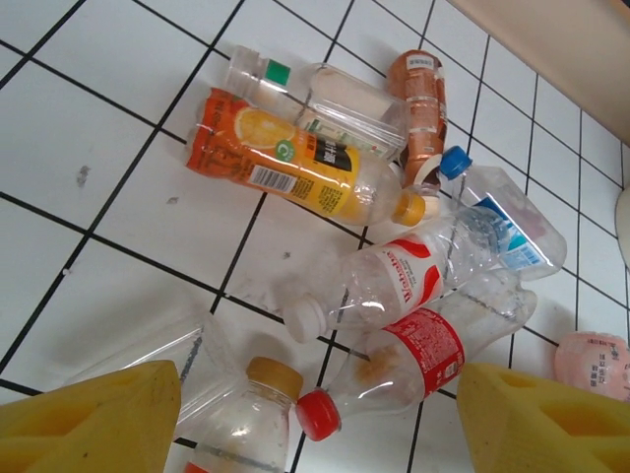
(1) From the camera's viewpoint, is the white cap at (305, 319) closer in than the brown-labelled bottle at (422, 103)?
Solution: yep
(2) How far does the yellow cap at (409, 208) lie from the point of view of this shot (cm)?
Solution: 34.2 centimeters
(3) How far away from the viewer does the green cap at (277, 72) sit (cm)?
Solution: 31.7 centimeters
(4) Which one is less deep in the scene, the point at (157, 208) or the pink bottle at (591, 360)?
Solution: the point at (157, 208)
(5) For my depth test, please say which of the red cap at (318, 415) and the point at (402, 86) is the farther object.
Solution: the point at (402, 86)
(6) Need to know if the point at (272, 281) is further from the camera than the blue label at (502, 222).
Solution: nope
